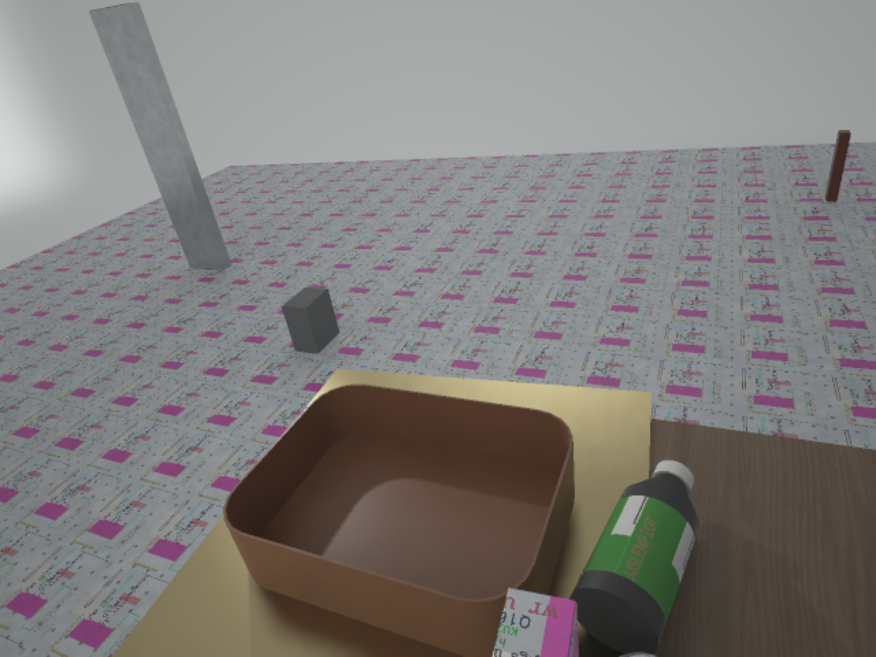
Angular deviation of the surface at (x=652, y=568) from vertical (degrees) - 59°
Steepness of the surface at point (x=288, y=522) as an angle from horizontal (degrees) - 0°
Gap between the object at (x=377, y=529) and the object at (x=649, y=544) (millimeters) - 21 mm
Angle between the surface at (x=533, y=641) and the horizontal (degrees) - 0°
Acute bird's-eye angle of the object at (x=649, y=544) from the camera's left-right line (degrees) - 56°
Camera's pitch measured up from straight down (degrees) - 60°
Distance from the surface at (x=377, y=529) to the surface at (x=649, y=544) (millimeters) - 229 mm
